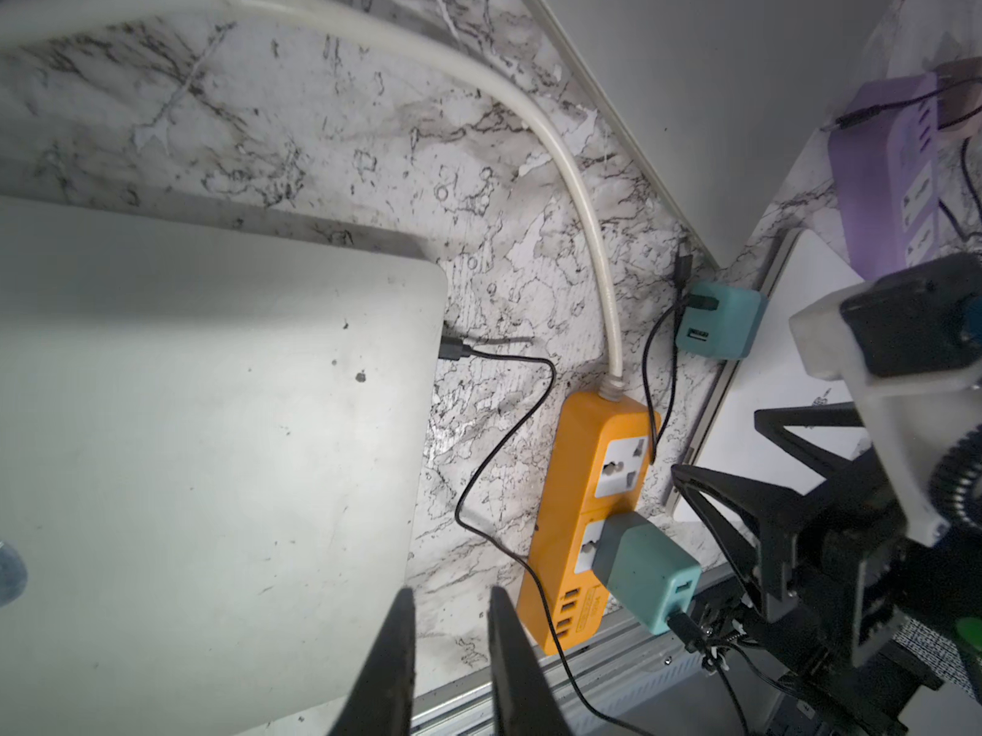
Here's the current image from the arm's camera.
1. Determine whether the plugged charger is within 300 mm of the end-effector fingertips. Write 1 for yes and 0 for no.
1
